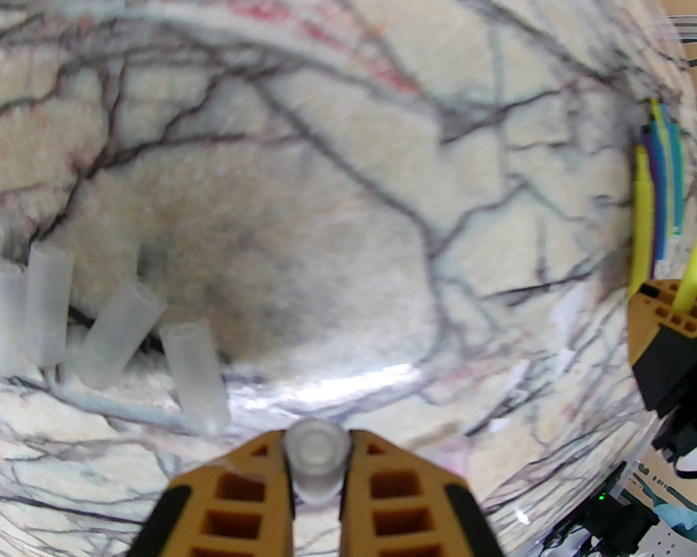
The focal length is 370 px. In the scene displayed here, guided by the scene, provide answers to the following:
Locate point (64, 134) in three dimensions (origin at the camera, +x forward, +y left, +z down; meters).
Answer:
(0.083, 0.076, -0.040)

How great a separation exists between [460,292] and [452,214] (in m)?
0.031

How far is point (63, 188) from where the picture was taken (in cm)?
8.6

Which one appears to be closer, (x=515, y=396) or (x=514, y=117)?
(x=514, y=117)

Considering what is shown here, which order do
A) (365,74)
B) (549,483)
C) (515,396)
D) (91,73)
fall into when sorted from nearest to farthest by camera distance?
1. (91,73)
2. (365,74)
3. (515,396)
4. (549,483)

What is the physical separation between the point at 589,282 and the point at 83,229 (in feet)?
0.787

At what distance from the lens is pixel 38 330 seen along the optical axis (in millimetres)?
80

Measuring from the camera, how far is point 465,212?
0.413 ft

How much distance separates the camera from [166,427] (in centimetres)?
11.1

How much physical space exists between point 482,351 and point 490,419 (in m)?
0.048

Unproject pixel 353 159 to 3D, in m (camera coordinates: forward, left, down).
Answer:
(0.110, -0.011, -0.034)

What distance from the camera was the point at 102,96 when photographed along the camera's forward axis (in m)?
0.084

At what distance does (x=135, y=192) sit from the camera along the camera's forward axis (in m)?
0.094

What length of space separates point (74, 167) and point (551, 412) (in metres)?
0.272

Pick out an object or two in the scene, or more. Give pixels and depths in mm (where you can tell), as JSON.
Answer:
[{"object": "table", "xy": [337, 228], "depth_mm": 113}, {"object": "clear cap", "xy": [315, 462]}]

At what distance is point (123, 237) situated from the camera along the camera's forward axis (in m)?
0.095

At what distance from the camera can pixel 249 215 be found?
10.5 cm

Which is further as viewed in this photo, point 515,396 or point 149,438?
point 515,396
